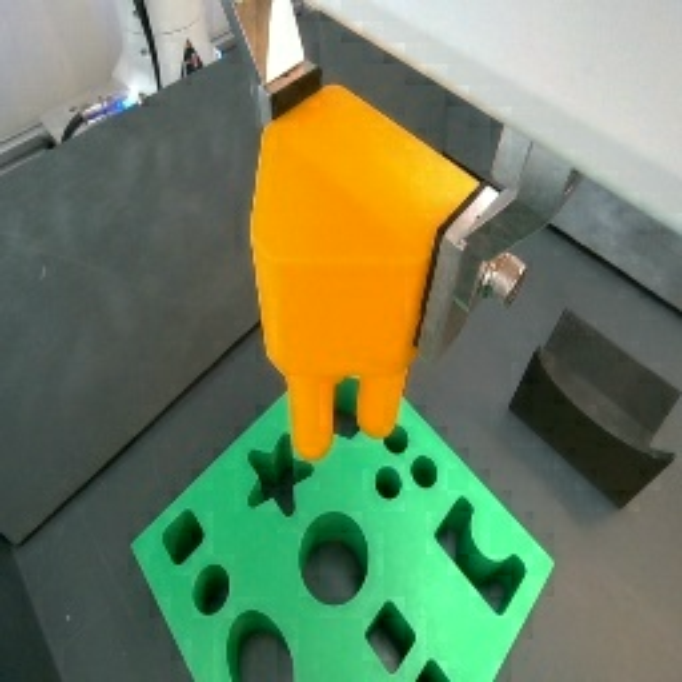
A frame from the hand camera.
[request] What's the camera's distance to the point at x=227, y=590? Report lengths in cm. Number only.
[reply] 33.1
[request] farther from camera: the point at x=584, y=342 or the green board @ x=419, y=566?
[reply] point at x=584, y=342
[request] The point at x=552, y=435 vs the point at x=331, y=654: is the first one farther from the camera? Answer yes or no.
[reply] Yes
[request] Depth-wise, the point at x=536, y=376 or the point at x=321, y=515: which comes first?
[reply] point at x=321, y=515
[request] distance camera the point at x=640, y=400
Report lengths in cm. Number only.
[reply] 41.2
